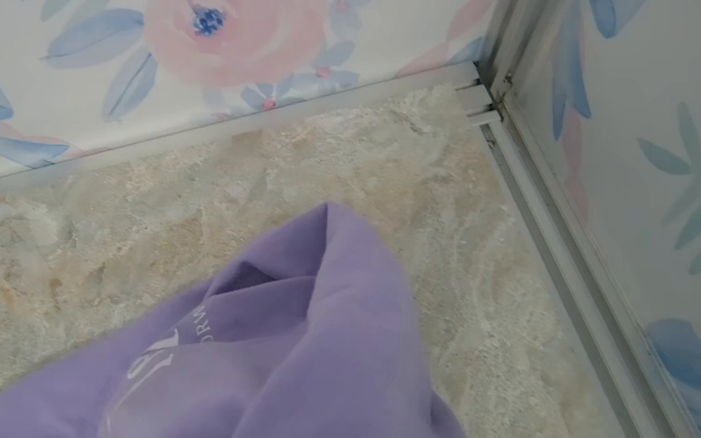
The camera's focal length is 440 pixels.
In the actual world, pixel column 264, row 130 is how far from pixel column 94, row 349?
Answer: roughly 22.2 centimeters
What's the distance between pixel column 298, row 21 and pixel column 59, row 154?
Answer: I'd say 25.9 centimeters.
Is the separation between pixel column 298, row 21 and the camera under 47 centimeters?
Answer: yep
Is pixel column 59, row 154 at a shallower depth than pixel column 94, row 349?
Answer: nope
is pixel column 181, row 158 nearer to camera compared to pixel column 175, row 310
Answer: nope
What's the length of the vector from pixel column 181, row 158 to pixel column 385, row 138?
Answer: It comes to 18.0 centimeters.
